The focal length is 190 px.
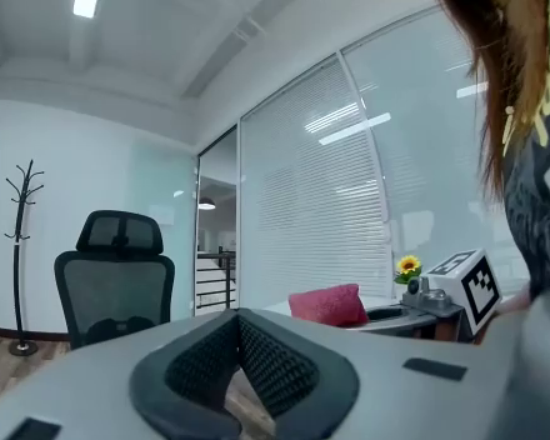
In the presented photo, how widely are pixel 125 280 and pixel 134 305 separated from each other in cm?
11.9

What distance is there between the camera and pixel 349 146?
1051 mm

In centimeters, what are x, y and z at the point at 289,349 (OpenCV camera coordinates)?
(0.8, 5.2, 6.9)

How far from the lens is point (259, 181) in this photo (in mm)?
1502

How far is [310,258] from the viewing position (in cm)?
115.6

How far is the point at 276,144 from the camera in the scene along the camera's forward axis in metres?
1.414

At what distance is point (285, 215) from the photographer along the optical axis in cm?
131.1

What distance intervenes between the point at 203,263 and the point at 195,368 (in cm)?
275.2

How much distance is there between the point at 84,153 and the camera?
1258 millimetres

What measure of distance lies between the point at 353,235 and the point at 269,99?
131.8 centimetres

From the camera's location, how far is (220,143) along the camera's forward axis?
81.58 inches

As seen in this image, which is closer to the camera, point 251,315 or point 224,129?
point 251,315

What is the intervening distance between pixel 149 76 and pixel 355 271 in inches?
130.58

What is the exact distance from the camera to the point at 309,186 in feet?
3.963

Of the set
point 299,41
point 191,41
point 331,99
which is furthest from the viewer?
point 191,41

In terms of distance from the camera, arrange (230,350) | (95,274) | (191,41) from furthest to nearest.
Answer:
(191,41)
(95,274)
(230,350)

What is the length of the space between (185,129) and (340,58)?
6.980 ft

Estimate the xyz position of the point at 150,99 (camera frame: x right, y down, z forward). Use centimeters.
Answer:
(-162.8, -167.7, 191.2)

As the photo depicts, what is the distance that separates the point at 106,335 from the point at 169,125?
2508 mm

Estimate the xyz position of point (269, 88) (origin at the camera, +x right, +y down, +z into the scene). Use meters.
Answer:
(-0.006, -1.185, 1.490)

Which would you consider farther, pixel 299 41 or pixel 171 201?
pixel 171 201

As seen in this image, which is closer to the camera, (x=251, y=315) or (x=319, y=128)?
(x=251, y=315)

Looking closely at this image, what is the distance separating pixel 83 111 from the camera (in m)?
1.230
